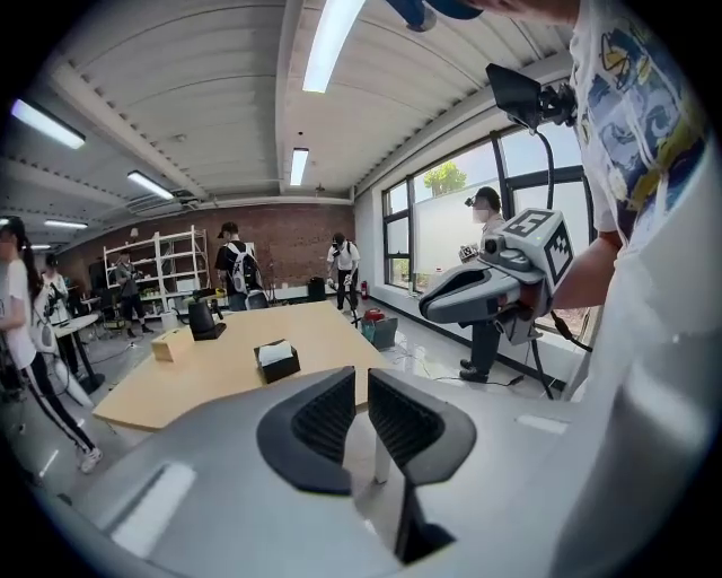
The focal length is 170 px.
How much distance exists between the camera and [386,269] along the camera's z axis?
382.5 centimetres

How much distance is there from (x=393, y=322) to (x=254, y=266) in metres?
1.66

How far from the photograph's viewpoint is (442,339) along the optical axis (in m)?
2.02

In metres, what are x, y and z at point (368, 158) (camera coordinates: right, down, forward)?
(0.157, -2.299, 2.644)

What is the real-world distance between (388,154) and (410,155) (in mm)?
487

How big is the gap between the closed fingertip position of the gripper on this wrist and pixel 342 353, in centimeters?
51.6

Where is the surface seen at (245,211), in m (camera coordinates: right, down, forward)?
(-2.681, -1.754, 3.378)

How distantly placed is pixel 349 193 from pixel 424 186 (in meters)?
2.25

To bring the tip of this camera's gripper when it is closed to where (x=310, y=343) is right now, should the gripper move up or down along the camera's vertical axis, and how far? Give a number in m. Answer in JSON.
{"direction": "down", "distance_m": 0.182}

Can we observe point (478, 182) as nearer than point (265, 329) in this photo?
No

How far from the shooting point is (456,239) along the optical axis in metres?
2.15

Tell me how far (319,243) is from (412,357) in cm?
353.9

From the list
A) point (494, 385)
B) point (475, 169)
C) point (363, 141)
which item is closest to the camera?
point (494, 385)

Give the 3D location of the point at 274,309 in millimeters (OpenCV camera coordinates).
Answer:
(-607, 170, 1140)

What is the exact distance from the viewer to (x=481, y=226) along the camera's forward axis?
1.78 m

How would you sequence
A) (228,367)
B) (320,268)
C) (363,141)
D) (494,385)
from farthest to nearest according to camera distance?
(320,268) → (363,141) → (494,385) → (228,367)

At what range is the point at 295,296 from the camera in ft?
13.69

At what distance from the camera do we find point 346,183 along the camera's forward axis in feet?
12.22

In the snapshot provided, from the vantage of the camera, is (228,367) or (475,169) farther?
(475,169)

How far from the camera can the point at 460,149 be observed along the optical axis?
1.73 m

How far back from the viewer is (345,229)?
4.46 meters

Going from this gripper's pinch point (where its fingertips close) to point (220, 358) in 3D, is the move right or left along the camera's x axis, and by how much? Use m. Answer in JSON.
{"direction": "left", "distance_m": 0.542}

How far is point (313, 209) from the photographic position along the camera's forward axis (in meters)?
4.05

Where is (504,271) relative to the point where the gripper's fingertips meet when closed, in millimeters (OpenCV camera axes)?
(156, -70, 48)

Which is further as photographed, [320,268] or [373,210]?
[320,268]

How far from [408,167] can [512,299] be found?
310.4 cm

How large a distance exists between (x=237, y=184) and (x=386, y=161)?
308.5 centimetres
